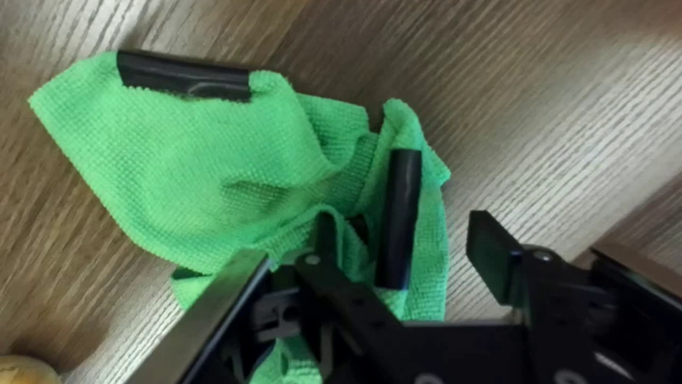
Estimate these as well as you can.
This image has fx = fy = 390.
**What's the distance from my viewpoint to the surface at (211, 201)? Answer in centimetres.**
Around 16.0 centimetres.

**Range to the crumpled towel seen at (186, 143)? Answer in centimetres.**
Looks like 15.4 centimetres.

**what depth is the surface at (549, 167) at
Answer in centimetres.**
Roughly 17.8 centimetres.

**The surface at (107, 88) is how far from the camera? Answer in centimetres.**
Its depth is about 14.8 centimetres.

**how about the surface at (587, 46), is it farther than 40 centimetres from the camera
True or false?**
false

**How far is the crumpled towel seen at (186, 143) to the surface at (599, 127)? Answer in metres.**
My estimate is 0.174 metres.

